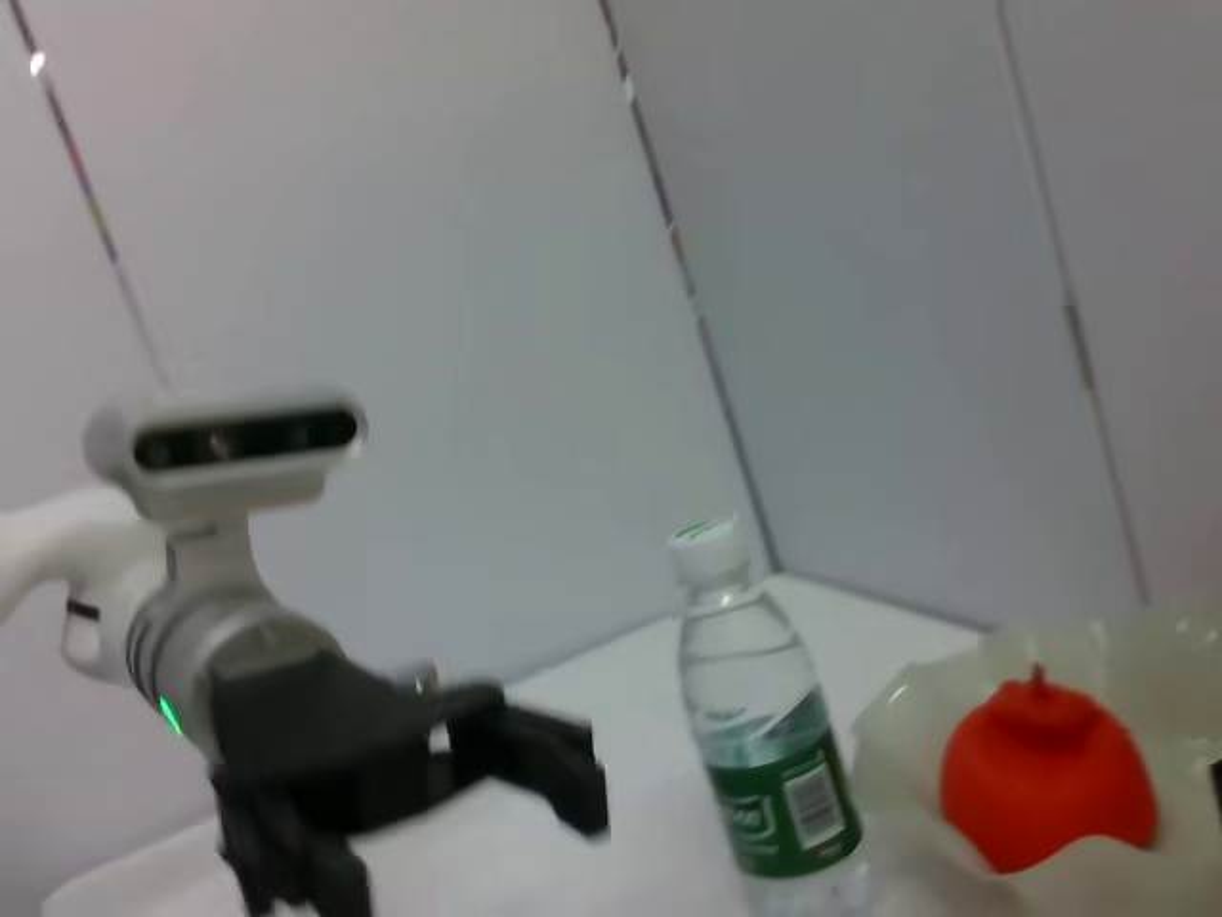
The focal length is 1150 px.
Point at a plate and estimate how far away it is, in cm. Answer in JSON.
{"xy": [917, 717], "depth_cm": 55.2}
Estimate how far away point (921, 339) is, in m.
0.678
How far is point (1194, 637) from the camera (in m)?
0.540
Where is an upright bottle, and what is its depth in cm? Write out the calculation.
Location: (758, 734)
Endpoints: (695, 745), (827, 707)
Size in pixels = sqrt((827 - 695)^2 + (745 - 707)^2) = 137 px
True size ≈ 5.8 cm
Depth = focal length * true size / size in pixels = 1150 * 5.8 / 137 = 48.7 cm
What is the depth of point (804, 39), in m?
0.669
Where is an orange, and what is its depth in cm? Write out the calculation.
Location: (1049, 767)
Endpoints: (941, 785), (1136, 748)
Size in pixels = sqrt((1136 - 941)^2 + (785 - 748)^2) = 198 px
True size ≈ 7.9 cm
Depth = focal length * true size / size in pixels = 1150 * 7.9 / 198 = 45.9 cm
